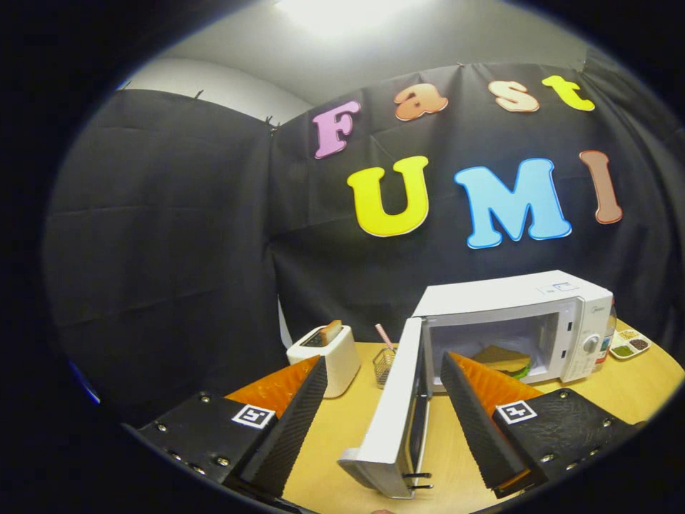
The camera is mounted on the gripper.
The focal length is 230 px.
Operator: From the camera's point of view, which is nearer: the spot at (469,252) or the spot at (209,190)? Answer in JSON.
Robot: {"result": "spot at (469,252)"}
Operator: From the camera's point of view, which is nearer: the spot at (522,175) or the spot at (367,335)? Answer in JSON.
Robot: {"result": "spot at (522,175)"}
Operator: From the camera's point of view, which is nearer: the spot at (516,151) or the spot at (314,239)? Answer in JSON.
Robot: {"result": "spot at (516,151)"}
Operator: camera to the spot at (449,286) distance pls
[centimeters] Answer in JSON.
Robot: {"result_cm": 55.5}
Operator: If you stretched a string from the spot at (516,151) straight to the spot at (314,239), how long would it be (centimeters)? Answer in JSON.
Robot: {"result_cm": 86.0}
